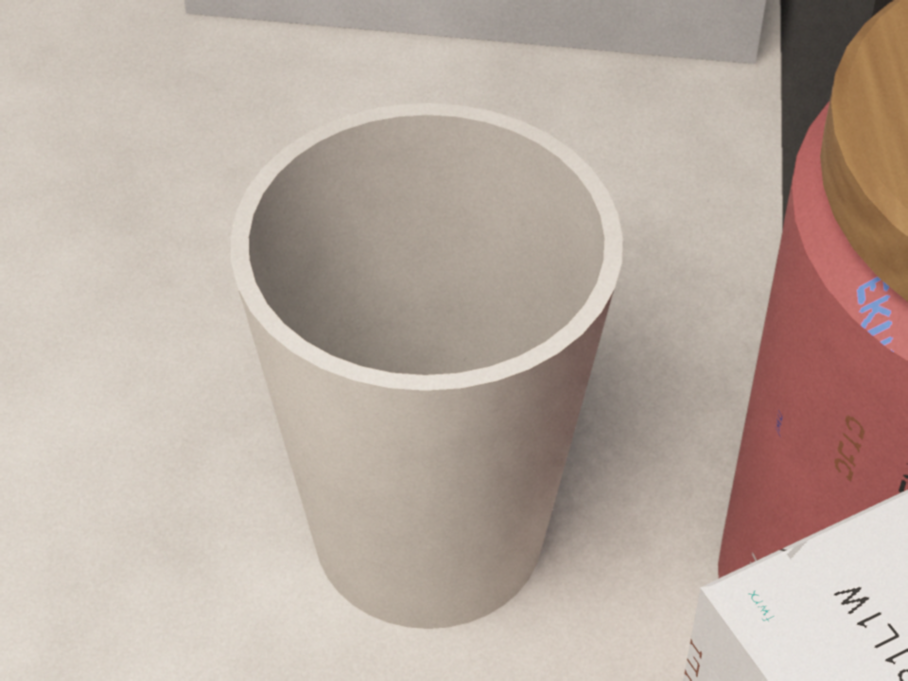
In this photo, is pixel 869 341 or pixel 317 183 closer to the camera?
pixel 869 341

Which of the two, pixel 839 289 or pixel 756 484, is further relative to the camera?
pixel 756 484

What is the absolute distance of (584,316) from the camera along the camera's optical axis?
1.023ft

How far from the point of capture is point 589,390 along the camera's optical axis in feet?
1.35

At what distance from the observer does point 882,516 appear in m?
0.21

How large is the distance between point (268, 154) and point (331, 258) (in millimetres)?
108

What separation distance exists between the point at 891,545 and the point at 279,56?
298 millimetres

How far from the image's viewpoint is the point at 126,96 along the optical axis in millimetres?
470

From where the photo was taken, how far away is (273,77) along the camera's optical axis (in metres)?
0.47

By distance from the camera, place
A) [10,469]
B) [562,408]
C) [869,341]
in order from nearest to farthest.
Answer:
[869,341], [562,408], [10,469]

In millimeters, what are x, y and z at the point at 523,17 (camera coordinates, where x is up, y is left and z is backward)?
(80, -17, -476)

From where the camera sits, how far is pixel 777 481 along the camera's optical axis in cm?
32.3

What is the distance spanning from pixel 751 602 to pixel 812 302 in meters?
0.09

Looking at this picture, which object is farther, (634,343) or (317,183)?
(634,343)

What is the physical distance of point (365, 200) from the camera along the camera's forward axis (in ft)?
1.16

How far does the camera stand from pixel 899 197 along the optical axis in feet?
0.88

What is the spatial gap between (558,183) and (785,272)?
0.05m

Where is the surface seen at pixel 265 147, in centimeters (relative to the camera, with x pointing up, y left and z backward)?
(4.6, 4.5, -45.9)

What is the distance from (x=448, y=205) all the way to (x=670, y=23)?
13.8 centimetres

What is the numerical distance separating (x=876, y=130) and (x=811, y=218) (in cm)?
1.9

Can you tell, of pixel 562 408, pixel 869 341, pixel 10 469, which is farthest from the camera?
pixel 10 469

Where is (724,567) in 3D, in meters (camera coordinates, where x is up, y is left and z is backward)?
(-0.043, -0.051, -0.366)

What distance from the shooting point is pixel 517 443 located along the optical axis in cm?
32.3
